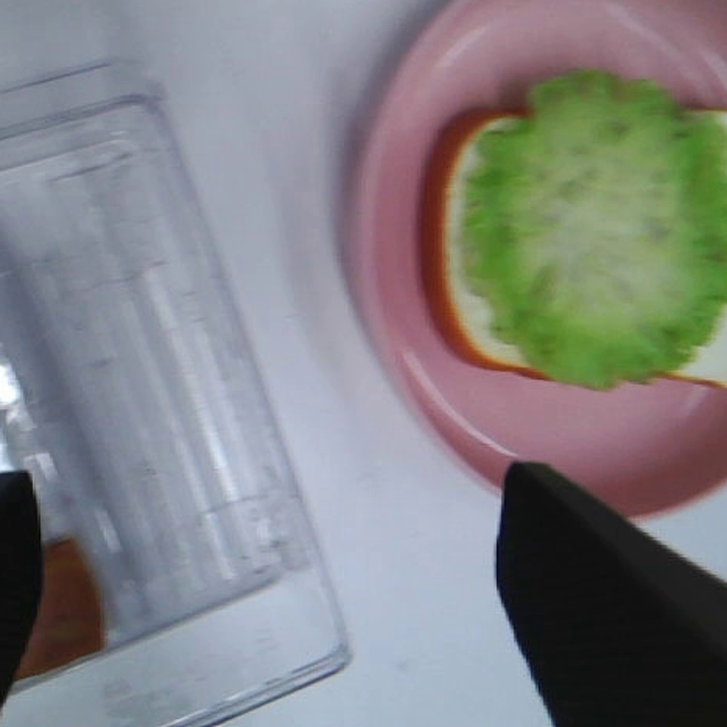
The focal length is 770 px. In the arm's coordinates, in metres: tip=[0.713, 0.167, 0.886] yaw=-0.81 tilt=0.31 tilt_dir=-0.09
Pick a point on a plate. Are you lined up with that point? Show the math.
Plate: pixel (654, 446)
Going straight down, the gripper lands at: (154, 340)
Error right in the picture ~ 0.204 m
Error up in the picture ~ -0.048 m
Picture right, in the arm's axes = (cos(yaw), sin(yaw)) = (cos(-0.81), sin(-0.81)) = (0.689, -0.724)
Picture up, in the arm's axes = (-sin(yaw), cos(yaw)) = (0.724, 0.689)
Move = error right * picture right + error up * picture up = 0.204 * (0.689, -0.724) + (-0.048) * (0.724, 0.689) = (0.106, -0.181) m
Target = tip + move = (0.713, 0.167) + (0.106, -0.181) = (0.819, -0.014) m
Distance to move = sqrt(0.106**2 + (-0.181)**2) = 0.210 m
Lined up (within 0.02 m)? 0.210 >= 0.02, so no
